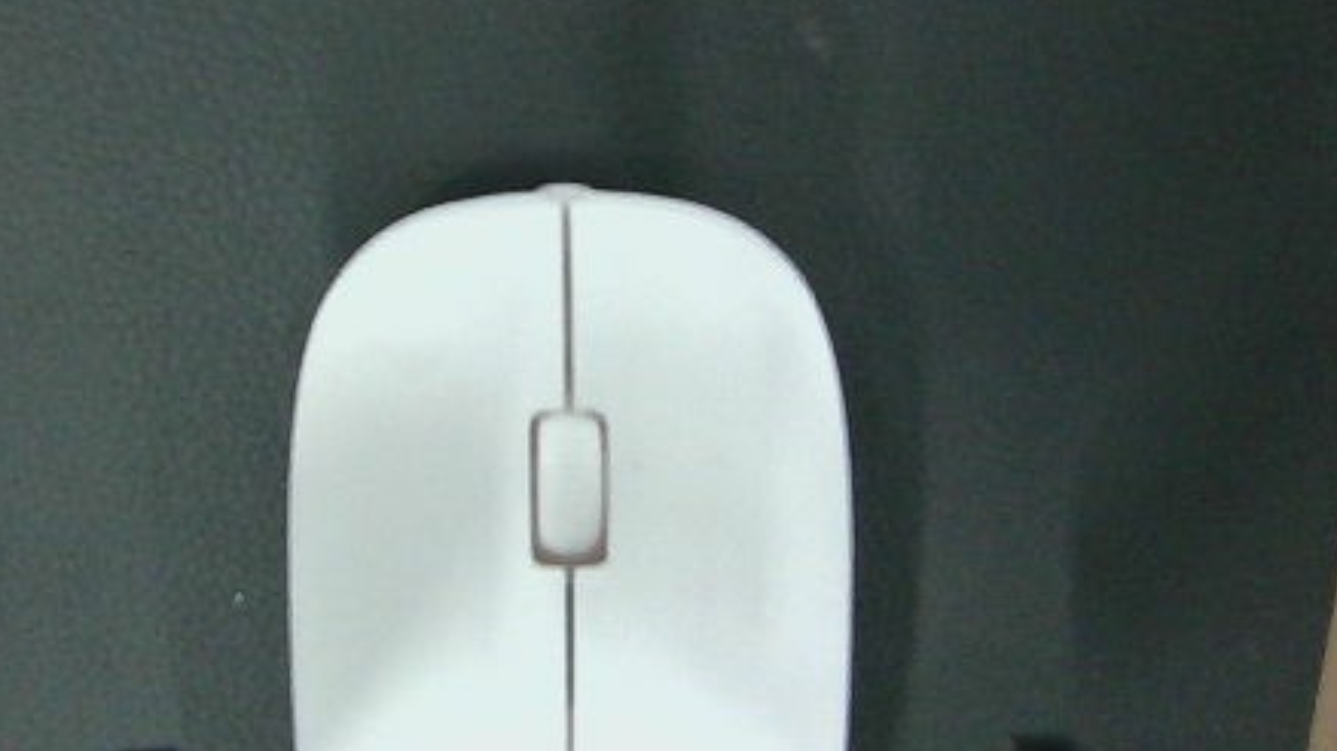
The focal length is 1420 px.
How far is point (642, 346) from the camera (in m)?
0.143
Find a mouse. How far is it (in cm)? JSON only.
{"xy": [572, 489], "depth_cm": 14.4}
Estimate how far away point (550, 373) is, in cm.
14.3
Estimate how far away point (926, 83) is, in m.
0.150
